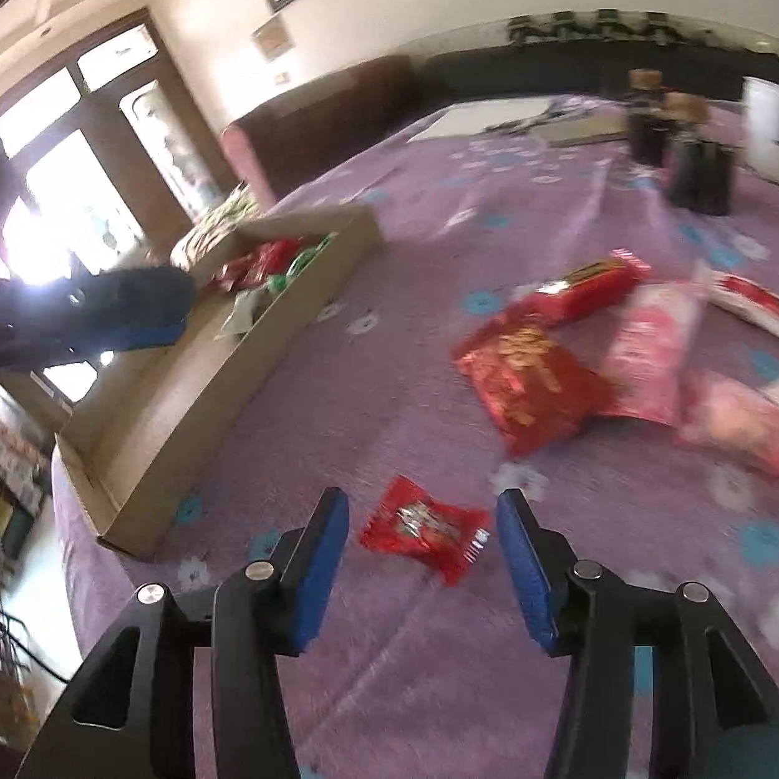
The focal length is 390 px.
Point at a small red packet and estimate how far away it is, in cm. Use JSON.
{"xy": [425, 530], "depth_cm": 13.2}
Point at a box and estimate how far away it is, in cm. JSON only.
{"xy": [234, 367], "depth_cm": 20.4}
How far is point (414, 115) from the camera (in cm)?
141.7
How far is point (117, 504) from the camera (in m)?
0.21
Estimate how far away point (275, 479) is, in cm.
18.3
